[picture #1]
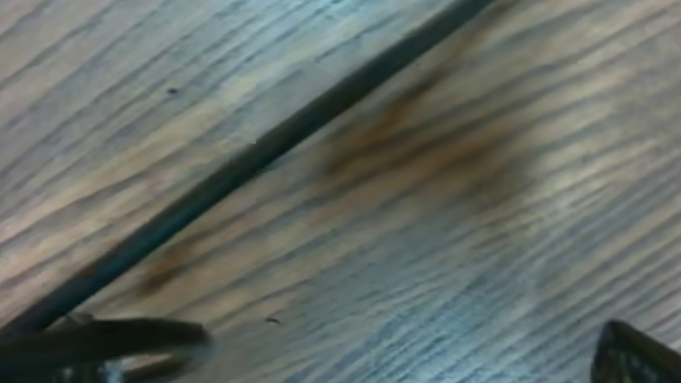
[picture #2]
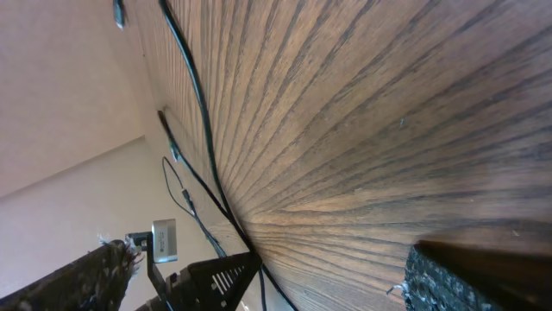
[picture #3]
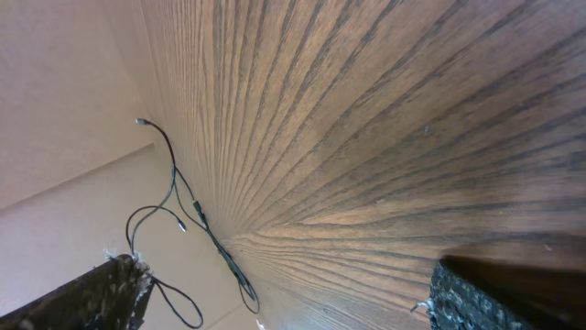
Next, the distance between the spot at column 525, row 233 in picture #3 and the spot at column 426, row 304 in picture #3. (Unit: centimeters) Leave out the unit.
6.0
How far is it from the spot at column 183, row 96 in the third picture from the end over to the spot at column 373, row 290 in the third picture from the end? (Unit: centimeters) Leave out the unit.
6.8
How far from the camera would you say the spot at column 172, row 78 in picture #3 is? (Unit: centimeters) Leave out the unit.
26.6
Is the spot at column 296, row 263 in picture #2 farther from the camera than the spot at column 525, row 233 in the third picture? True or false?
true
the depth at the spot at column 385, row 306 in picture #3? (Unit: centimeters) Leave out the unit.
14.2
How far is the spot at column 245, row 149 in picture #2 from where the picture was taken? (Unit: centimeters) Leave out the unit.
18.3
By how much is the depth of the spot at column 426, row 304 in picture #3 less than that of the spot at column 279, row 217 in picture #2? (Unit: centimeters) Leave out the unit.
8.0
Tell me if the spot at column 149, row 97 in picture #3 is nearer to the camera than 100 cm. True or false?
true
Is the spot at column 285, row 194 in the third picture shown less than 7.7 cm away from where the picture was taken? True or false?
false
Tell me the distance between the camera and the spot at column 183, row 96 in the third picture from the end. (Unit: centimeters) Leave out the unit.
13.3
